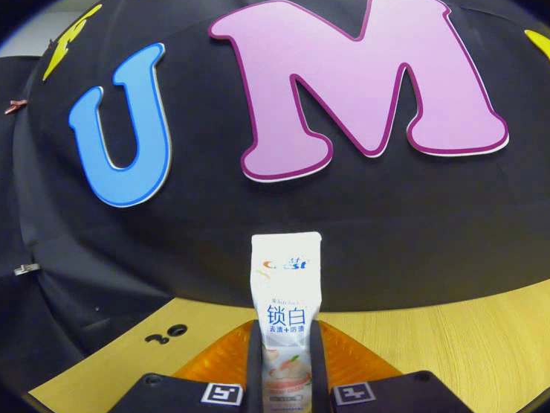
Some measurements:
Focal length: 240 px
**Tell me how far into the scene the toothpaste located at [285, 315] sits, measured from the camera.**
124 millimeters or so.

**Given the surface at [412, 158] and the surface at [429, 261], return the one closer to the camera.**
The surface at [412, 158] is closer to the camera.

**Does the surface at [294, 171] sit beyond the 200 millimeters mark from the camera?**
Yep.

